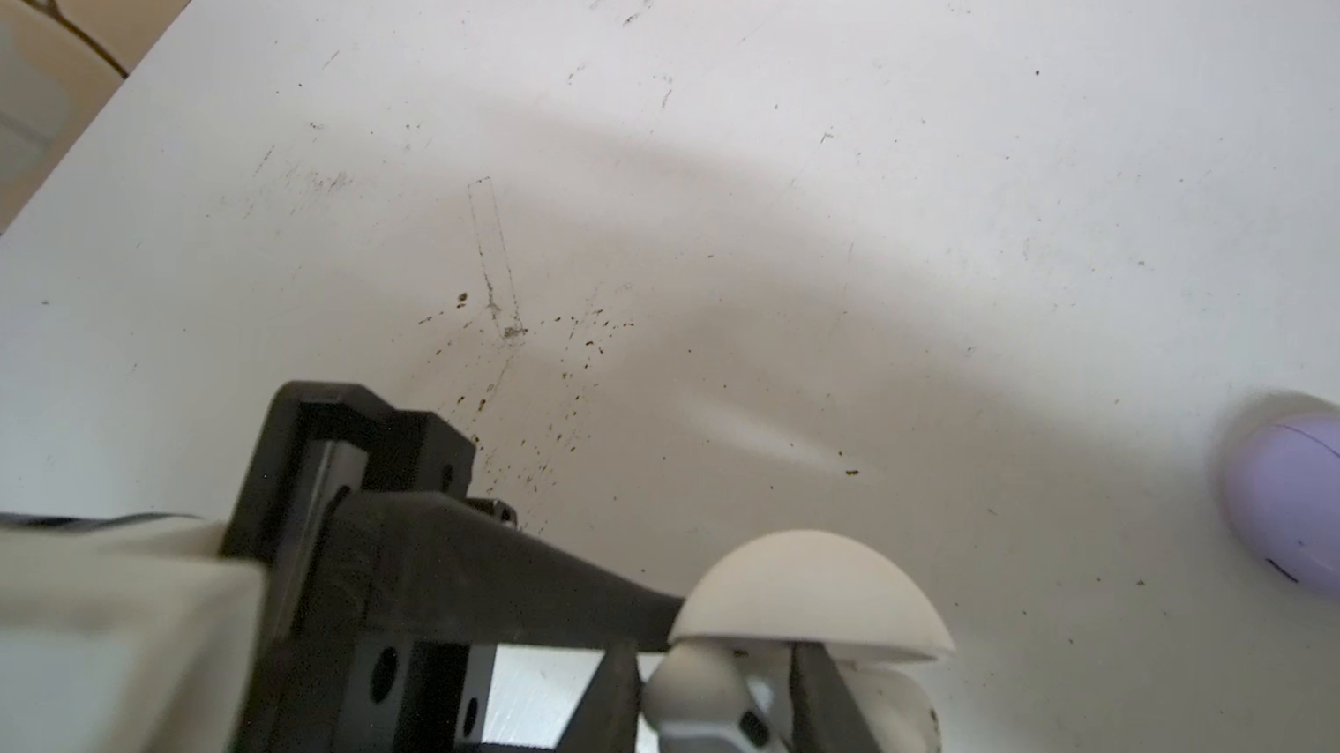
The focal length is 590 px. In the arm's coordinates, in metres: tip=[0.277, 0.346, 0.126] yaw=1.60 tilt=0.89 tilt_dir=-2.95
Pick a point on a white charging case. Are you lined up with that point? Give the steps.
White charging case: at (806, 590)
Spot straight below the gripper: (707, 680)
Offset right in the picture ≈ 0.016 m
Offset up in the picture ≈ 0.013 m
Picture right, in the arm's axes = (cos(yaw), sin(yaw)) = (cos(1.60), sin(1.60)) = (-0.029, 1.000)
Picture up, in the arm's axes = (-sin(yaw), cos(yaw)) = (-1.000, -0.029)
Move = offset right · picture right + offset up · picture up = 0.016 · (-0.029, 1.000) + 0.013 · (-1.000, -0.029) = (-0.013, 0.016) m
New position = tip + move = (0.277, 0.346) + (-0.013, 0.016) = (0.264, 0.362) m
Distance to move = √((-0.013)² + 0.016²) = 0.021 m
Lined up (within 0.02 m)? 0.021 ≥ 0.02, so no
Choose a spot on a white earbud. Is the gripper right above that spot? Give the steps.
White earbud: at (705, 696)
Spot straight below the gripper: (707, 680)
Offset right in the picture ≈ 0.000 m
Offset up in the picture ≈ -0.002 m
Picture right, in the arm's axes = (cos(yaw), sin(yaw)) = (cos(1.60), sin(1.60)) = (-0.029, 1.000)
Picture up, in the arm's axes = (-sin(yaw), cos(yaw)) = (-1.000, -0.029)
Move = offset right · picture right + offset up · picture up = 0.000 · (-0.029, 1.000) + (-0.002) · (-1.000, -0.029) = (0.002, 0.000) m
New position = tip + move = (0.277, 0.346) + (0.002, 0.000) = (0.279, 0.346) m
Distance to move = √(0.002² + 0.000²) = 0.002 m
Lined up (within 0.02 m)? 0.002 < 0.02, so yes
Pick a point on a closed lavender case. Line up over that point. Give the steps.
Closed lavender case: at (1337, 510)
Spot straight below the gripper: (707, 680)
Offset right in the picture ≈ 0.164 m
Offset up in the picture ≈ 0.036 m
Picture right, in the arm's axes = (cos(yaw), sin(yaw)) = (cos(1.60), sin(1.60)) = (-0.029, 1.000)
Picture up, in the arm's axes = (-sin(yaw), cos(yaw)) = (-1.000, -0.029)
Move = offset right · picture right + offset up · picture up = 0.164 · (-0.029, 1.000) + 0.036 · (-1.000, -0.029) = (-0.041, 0.163) m
New position = tip + move = (0.277, 0.346) + (-0.041, 0.163) = (0.236, 0.509) m
Distance to move = √((-0.041)² + 0.163²) = 0.168 m
Lined up to begin with (within 0.02 m)? 0.168 ≥ 0.02, so no
